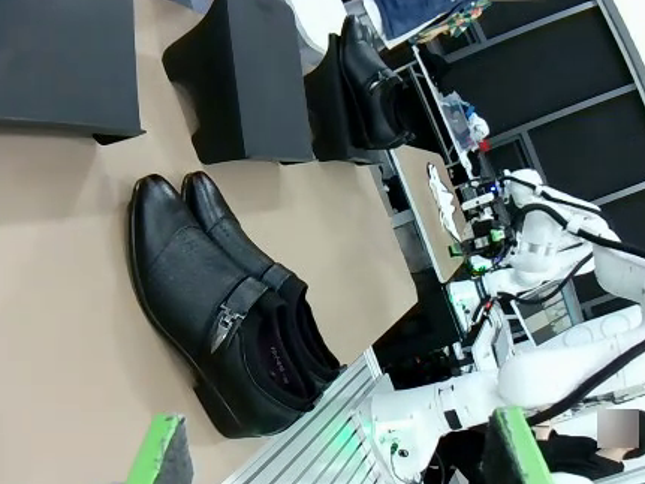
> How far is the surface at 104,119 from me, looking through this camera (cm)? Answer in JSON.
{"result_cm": 42.2}
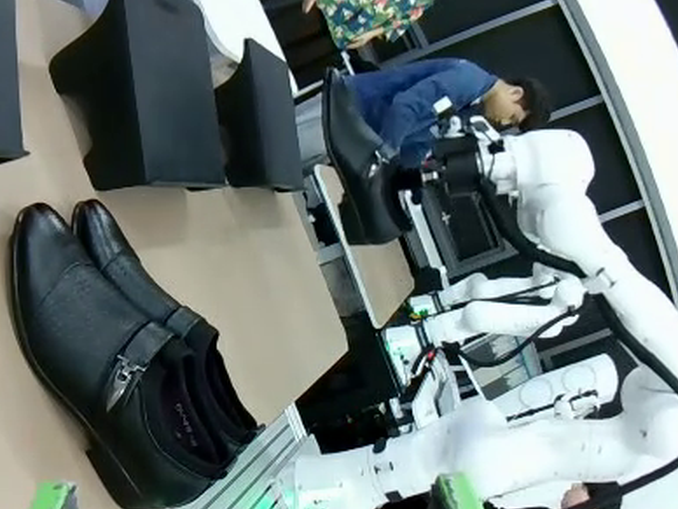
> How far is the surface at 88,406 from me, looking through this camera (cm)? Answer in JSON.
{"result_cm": 43.6}
